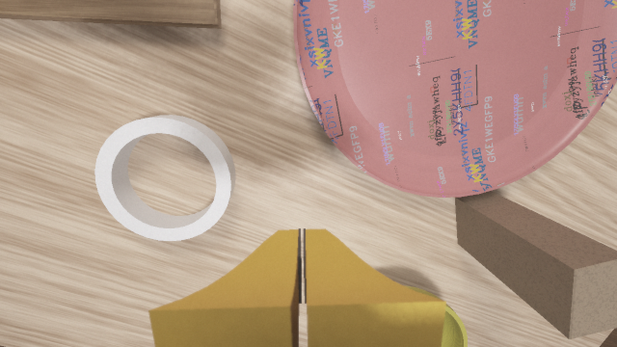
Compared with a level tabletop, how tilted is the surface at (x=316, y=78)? Approx. 25 deg.
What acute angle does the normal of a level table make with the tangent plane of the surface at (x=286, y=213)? Approx. 90 deg.
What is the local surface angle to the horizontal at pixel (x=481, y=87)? Approx. 0 deg.
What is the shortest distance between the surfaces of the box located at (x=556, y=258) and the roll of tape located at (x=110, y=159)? Approx. 8.0 inches.
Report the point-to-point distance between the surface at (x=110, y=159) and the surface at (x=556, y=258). Approx. 11.8 inches.
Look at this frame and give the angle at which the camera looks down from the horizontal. Approx. 73 deg.
